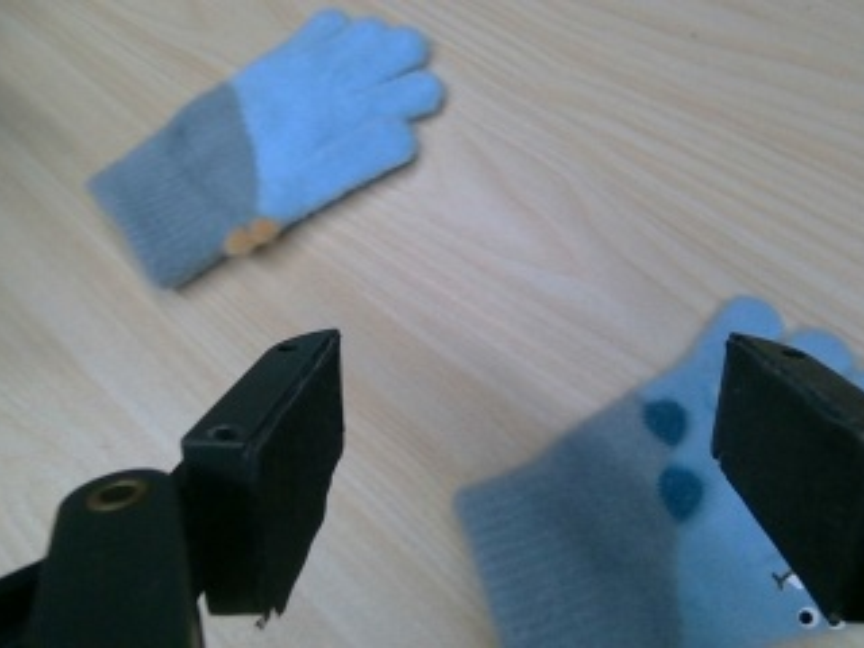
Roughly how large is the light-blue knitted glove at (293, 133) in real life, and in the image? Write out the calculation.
True span ≈ 13.4 cm
Edges: (129, 242), (426, 45)
Apparent span = √((426 − 129)² + (242 − 45)²) = 356 px
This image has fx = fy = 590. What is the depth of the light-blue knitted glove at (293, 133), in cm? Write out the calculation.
Depth = focal length × true span / apparent span = 590 × 13.4 / 356 = 22.2 cm
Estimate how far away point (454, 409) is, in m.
0.185
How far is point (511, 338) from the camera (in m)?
0.192
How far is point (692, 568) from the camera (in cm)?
15.1
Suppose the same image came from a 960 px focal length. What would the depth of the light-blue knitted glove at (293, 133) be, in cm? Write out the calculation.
Depth = focal length × true span / apparent span = 960 × 13.4 / 356 = 36.1 cm
